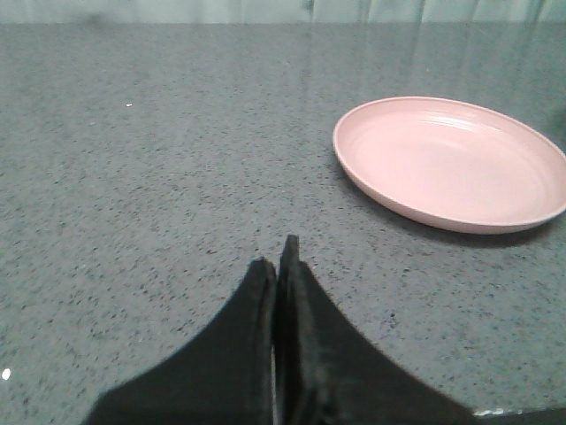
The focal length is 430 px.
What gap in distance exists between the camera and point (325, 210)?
0.347 meters

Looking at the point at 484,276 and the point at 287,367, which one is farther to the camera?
the point at 484,276

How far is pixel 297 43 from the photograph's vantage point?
0.654 m

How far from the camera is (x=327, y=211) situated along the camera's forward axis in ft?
1.136

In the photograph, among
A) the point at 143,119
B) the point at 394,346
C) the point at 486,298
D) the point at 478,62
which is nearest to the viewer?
the point at 394,346

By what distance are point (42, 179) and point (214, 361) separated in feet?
1.171

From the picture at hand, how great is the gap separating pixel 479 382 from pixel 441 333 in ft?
0.108

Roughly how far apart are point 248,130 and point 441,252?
0.225m

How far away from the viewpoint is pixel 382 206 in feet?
1.160

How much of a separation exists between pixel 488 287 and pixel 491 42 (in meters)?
0.532

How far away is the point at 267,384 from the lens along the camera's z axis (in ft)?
0.234

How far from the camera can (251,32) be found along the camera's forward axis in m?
0.690

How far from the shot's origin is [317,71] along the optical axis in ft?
1.885

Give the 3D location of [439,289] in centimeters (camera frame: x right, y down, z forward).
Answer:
(10.3, 6.3, 28.7)

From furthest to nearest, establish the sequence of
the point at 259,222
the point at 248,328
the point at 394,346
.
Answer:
the point at 259,222 > the point at 394,346 > the point at 248,328

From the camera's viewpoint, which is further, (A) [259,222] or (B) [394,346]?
(A) [259,222]

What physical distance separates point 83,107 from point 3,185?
0.467 ft

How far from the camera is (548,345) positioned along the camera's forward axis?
0.256m

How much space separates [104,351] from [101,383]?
0.76 inches

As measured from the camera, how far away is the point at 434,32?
0.722 metres

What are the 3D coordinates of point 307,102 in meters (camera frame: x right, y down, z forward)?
(0.027, -0.105, 0.502)

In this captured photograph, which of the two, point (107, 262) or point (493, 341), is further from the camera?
point (107, 262)

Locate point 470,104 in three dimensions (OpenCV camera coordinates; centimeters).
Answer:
(18.9, -8.9, 44.3)
